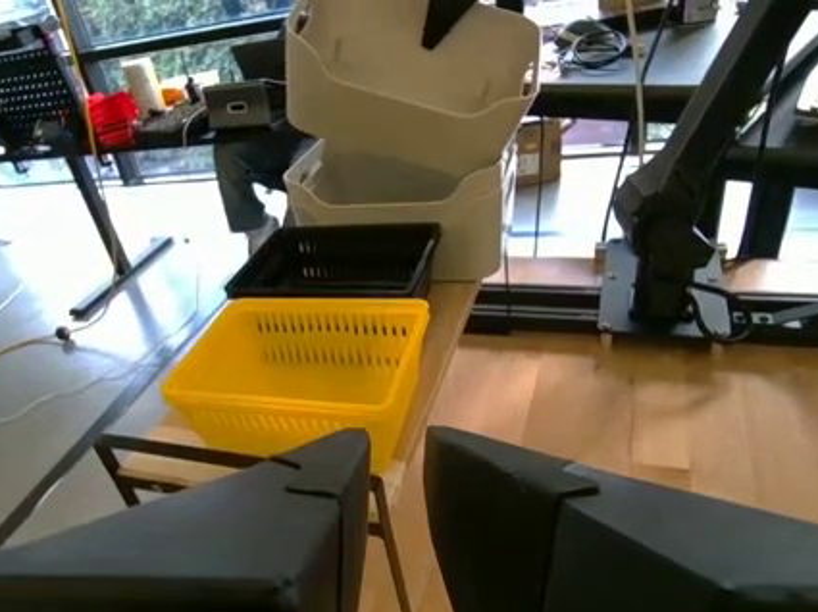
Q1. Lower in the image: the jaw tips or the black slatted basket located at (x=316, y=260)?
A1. The jaw tips are lower in the image.

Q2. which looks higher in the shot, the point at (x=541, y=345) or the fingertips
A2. The point at (x=541, y=345) is higher in the shot.

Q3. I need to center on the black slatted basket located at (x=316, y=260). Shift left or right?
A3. The answer is left.

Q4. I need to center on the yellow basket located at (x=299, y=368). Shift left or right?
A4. The answer is left.

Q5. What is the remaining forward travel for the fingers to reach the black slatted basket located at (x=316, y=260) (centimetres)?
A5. Around 44.2 centimetres forward.

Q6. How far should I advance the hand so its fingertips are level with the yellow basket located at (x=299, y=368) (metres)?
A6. 0.338 metres forward.

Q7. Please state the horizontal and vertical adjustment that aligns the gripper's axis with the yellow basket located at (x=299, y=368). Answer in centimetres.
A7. The in-plane displacement from the gripper axis to the yellow basket located at (x=299, y=368) amounts to 4.3 centimetres left and 11.7 centimetres down.

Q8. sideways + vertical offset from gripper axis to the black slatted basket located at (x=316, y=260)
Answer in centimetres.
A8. It's 3.3 centimetres left and 5.7 centimetres down in the gripper's frame.

